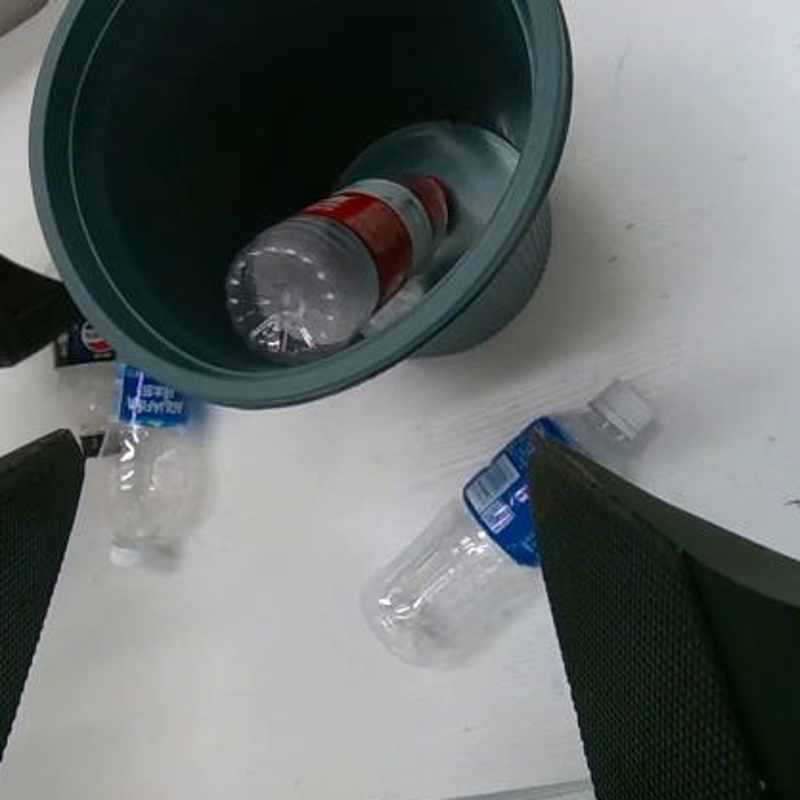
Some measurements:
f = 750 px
the red label located at [368, 217] left/right of gripper: right
the red label located at [368, 217] distance to camera: 13.1 inches
